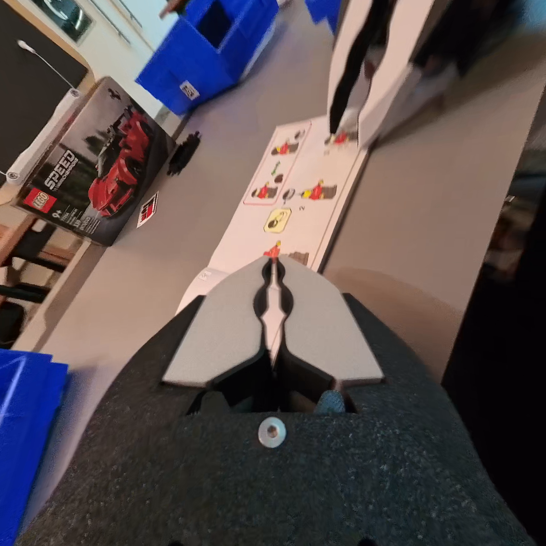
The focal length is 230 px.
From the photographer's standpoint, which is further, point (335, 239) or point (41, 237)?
point (41, 237)

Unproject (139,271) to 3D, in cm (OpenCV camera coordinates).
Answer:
(-19.9, -0.3, 34.0)

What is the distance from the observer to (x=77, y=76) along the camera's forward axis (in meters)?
0.439

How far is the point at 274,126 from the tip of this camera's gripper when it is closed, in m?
0.234

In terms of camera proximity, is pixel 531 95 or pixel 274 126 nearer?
pixel 531 95

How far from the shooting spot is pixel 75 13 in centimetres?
312.5

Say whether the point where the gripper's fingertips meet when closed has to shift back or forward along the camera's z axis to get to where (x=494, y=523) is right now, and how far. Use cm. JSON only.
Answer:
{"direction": "back", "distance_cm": 10.4}

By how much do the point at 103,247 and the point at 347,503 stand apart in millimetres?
579

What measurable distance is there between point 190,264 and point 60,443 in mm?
254

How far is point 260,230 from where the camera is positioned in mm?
225

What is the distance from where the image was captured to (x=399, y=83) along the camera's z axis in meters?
0.149

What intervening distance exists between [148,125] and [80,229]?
237 mm

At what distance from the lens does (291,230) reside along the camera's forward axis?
0.202 m

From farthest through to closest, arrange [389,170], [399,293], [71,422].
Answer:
[71,422]
[389,170]
[399,293]

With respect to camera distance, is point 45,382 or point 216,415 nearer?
point 216,415

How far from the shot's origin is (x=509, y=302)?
4.27 inches

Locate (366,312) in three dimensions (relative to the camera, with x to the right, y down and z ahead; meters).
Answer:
(0.035, 0.015, 0.086)

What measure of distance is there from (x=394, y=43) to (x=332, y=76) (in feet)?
0.179

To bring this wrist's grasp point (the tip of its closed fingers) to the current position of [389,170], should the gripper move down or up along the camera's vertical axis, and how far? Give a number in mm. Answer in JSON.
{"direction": "up", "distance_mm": 69}

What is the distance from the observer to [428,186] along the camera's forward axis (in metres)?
0.152

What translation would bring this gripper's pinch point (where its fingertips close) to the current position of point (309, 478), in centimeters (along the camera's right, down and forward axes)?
(0.7, 4.7, -10.1)

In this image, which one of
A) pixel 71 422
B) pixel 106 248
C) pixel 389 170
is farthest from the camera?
pixel 106 248

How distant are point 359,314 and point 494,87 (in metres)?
0.195

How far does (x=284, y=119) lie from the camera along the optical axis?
0.287m

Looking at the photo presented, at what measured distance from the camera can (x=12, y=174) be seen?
405 millimetres

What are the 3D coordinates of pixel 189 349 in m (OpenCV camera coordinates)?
(-0.027, 0.024, 0.073)

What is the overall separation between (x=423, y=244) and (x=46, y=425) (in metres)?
0.436
